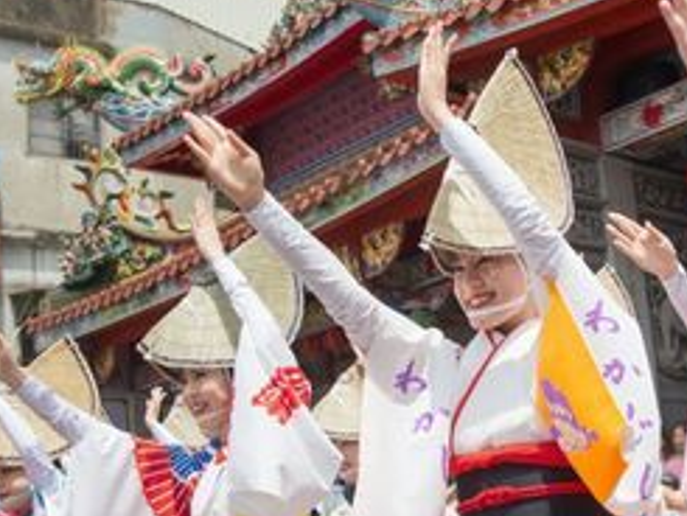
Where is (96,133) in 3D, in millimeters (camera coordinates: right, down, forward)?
(-4312, -2177, 23896)

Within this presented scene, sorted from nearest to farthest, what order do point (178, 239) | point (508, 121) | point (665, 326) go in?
point (508, 121), point (665, 326), point (178, 239)

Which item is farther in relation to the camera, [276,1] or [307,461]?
[276,1]

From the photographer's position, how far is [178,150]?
49.3 ft

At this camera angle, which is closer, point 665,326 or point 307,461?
point 307,461

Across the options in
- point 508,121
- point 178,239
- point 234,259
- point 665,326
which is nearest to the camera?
point 508,121

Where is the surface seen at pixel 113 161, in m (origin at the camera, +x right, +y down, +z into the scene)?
(-2.62, -1.10, 15.52)

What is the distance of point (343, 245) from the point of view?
1105cm

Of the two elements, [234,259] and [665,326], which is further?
[665,326]

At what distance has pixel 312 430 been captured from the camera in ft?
12.2

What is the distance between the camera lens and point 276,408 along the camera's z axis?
3680 millimetres

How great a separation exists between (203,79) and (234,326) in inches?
480

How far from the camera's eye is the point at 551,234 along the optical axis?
296 cm

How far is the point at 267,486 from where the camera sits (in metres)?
3.64

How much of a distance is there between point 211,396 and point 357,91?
29.7ft

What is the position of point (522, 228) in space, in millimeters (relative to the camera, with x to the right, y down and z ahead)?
(418, -70, 2948)

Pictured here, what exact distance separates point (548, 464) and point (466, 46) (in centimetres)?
582

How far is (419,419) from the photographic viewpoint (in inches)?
131

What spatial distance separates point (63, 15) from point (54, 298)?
686 centimetres

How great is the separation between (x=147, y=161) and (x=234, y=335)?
1128 cm

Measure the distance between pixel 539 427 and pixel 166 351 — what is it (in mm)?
1676

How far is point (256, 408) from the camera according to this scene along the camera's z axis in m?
3.68

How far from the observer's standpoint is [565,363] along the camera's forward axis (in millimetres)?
2851
